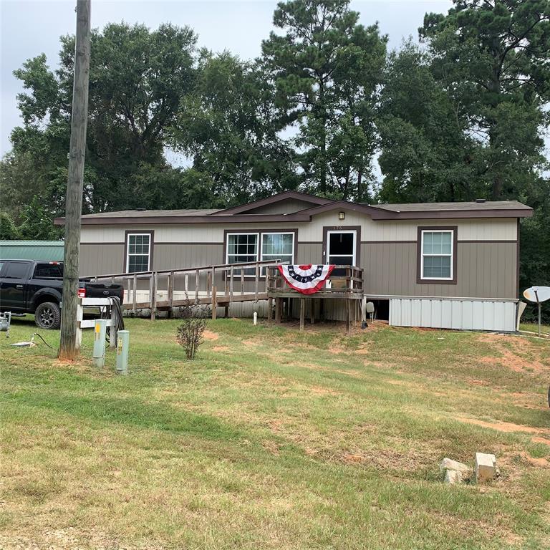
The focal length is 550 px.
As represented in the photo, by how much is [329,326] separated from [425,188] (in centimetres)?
1695

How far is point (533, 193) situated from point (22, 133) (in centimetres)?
3126

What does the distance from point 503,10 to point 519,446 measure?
32.0m

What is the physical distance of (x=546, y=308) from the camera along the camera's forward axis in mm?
27422

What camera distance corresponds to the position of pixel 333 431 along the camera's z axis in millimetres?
5895

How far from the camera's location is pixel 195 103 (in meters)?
33.4

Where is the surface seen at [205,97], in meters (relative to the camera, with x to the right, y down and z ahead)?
(-4.36, -11.19, 34.94)

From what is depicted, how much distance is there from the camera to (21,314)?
1309 cm

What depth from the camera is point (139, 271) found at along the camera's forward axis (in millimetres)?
19172

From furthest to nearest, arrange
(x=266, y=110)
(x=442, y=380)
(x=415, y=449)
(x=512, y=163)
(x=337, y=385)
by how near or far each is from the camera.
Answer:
1. (x=266, y=110)
2. (x=512, y=163)
3. (x=442, y=380)
4. (x=337, y=385)
5. (x=415, y=449)

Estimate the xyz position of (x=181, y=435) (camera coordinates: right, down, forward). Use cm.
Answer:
(-88, 152, 522)

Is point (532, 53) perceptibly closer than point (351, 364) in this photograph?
No

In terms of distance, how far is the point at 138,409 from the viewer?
19.7 feet

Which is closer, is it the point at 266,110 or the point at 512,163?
the point at 512,163

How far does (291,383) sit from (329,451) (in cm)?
277

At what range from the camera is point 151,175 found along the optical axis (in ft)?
116

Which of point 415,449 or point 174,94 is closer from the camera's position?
point 415,449

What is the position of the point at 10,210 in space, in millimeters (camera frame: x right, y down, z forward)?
(-21086, -5107, 44094)

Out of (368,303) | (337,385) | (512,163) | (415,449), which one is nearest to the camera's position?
(415,449)

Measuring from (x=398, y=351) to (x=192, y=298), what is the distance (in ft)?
23.2

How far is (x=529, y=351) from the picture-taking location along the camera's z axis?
12.8 m

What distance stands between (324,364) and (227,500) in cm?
778

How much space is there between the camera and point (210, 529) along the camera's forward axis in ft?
10.6
